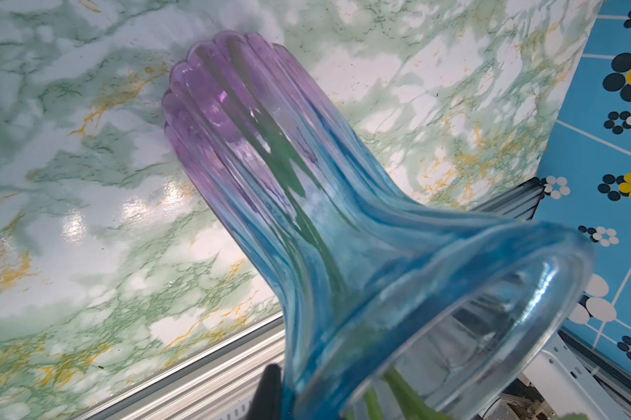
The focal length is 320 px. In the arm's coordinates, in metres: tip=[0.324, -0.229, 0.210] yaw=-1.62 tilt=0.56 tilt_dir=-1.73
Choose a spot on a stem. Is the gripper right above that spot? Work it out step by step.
Stem: at (374, 409)
Where the gripper would land: (148, 151)
Gap right in the picture ≈ 0.019 m
Gap up in the picture ≈ -0.008 m
Picture right, in the arm's axes = (cos(yaw), sin(yaw)) = (cos(-1.62), sin(-1.62)) = (-0.049, -0.999)
Picture up, in the arm's axes = (-sin(yaw), cos(yaw)) = (0.999, -0.049)
Move = gap right × picture right + gap up × picture up = 0.019 × (-0.049, -0.999) + (-0.008) × (0.999, -0.049) = (-0.009, -0.019) m
Goal = tip + move = (0.324, -0.229) + (-0.009, -0.019) = (0.315, -0.248) m
Distance to move = √((-0.009)² + (-0.019)²) = 0.021 m
Lined up (within 0.02 m)? 0.021 ≥ 0.02, so no
